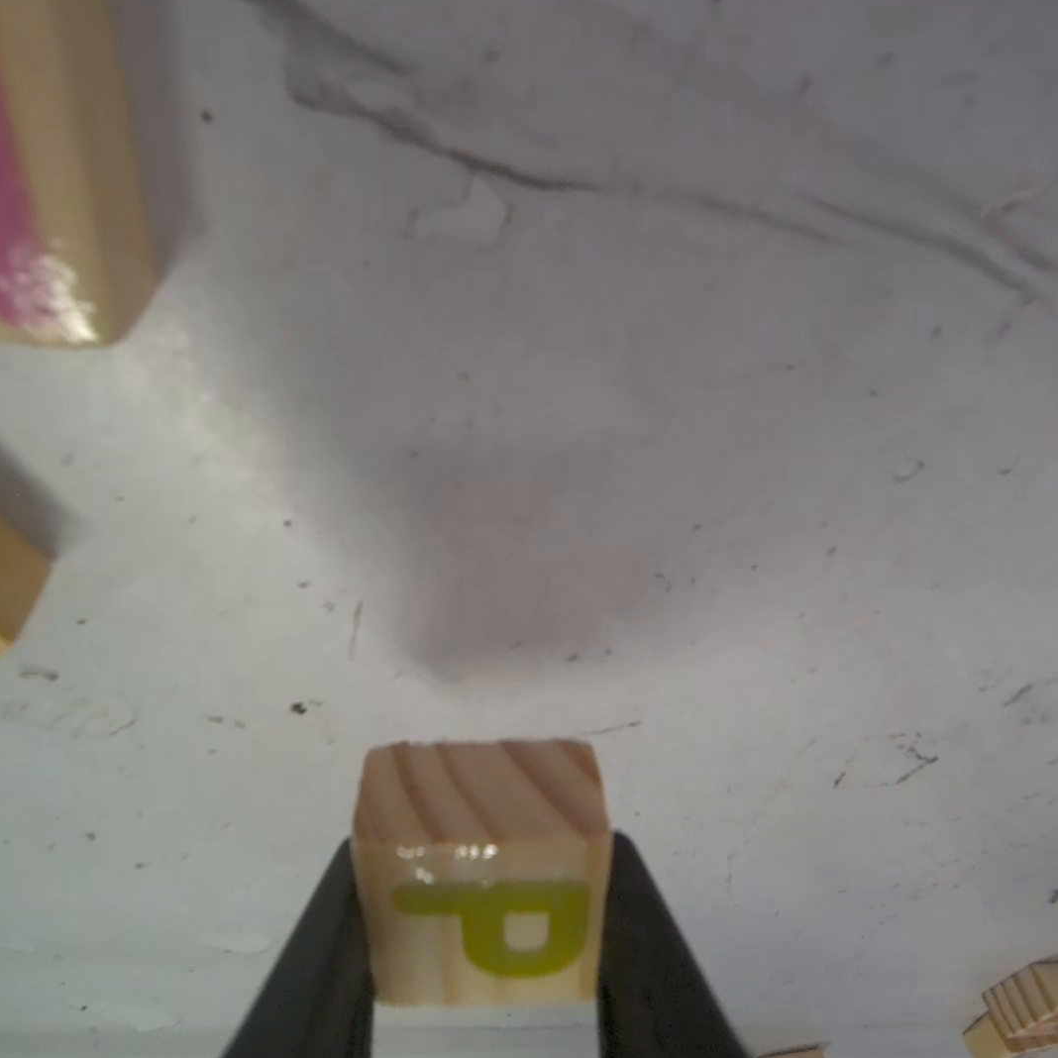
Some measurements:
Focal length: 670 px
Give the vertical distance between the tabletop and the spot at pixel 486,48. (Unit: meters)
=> 0.000 m
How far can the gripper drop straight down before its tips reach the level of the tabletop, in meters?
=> 0.029 m
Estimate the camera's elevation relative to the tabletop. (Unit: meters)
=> 0.073 m
